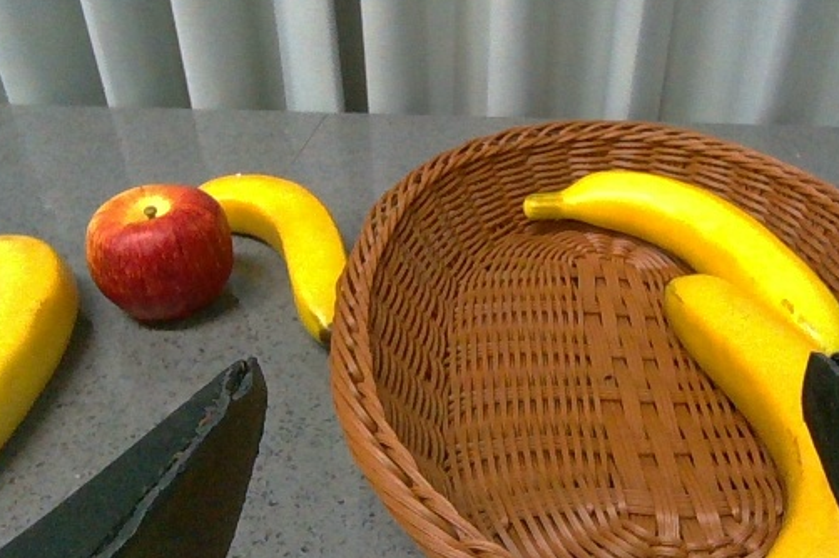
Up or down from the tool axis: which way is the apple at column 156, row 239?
down
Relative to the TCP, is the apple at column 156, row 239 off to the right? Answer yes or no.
no
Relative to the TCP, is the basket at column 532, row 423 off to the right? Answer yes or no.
yes
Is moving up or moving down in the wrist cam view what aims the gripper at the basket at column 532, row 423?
down
